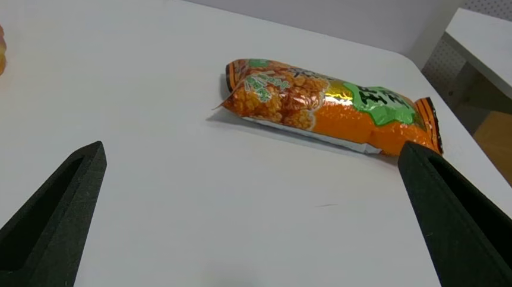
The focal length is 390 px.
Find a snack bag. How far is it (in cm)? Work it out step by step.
Location: (294, 100)
Opposite edges: (326, 141), (341, 80)
Size in pixels = sqrt((341 - 326)**2 + (141 - 80)**2) = 63 px
Real size ~ 5.9 cm
Depth = focal length * real size / size in pixels = 390 * 5.9 / 63 = 36.5 cm
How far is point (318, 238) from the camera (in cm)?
26.4
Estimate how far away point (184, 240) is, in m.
0.240
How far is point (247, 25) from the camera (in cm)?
56.9
